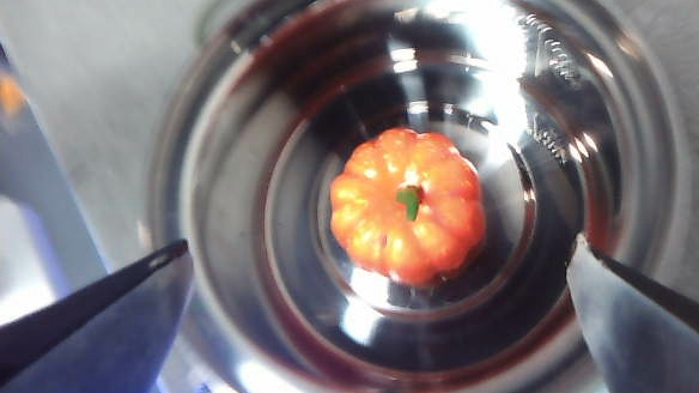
To center on the pumpkin at (408, 205), the arm must translate right.
Moving straight along its axis, the tool tip reaches the level of the pumpkin at (408, 205) after 5 inches.
